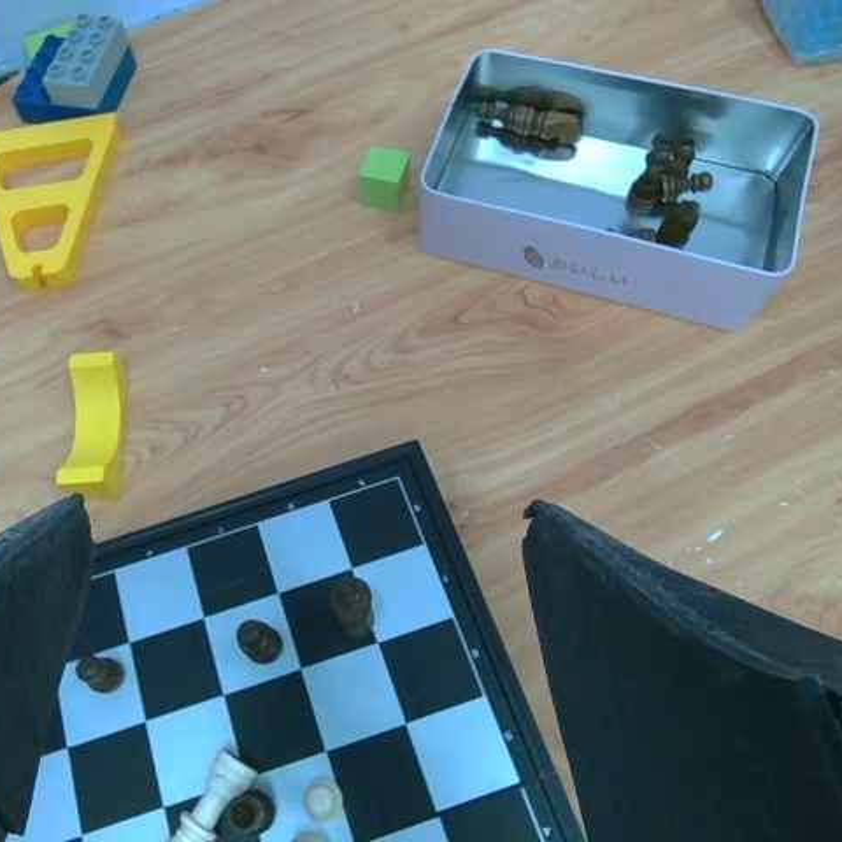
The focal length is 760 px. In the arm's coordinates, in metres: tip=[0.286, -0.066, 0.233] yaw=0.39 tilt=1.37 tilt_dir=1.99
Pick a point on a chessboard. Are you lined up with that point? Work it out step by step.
Chessboard: pixel (385, 711)
Spot straight below the gripper: (365, 680)
Offset right in the picture ≈ 0.008 m
Offset up in the picture ≈ -0.013 m
Picture right, in the arm's axes = (cos(yaw), sin(yaw)) = (cos(0.39), sin(0.39)) = (0.925, 0.380)
Picture up, in the arm's axes = (-sin(yaw), cos(yaw)) = (-0.380, 0.925)
Move = offset right × picture right + offset up × picture up = 0.008 × (0.925, 0.380) + (-0.013) × (-0.380, 0.925) = (0.012, -0.009) m
New position = tip + move = (0.286, -0.066) + (0.012, -0.009) = (0.298, -0.075) m
Distance to move = √(0.012² + (-0.009)²) = 0.015 m
Lined up (within 0.02 m)? 0.015 < 0.02, so yes
